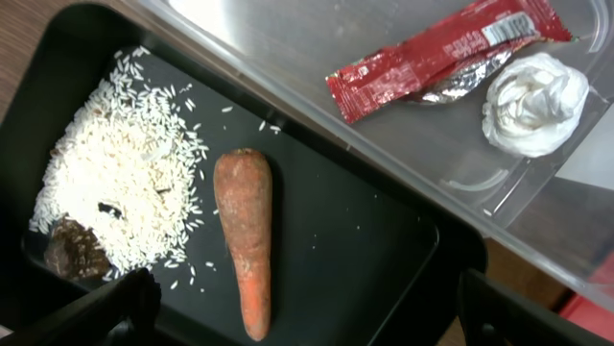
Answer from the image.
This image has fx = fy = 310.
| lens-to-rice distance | 20.1 centimetres |
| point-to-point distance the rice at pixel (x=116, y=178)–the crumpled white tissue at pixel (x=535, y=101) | 24.9 centimetres |
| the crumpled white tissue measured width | 4.8 centimetres |
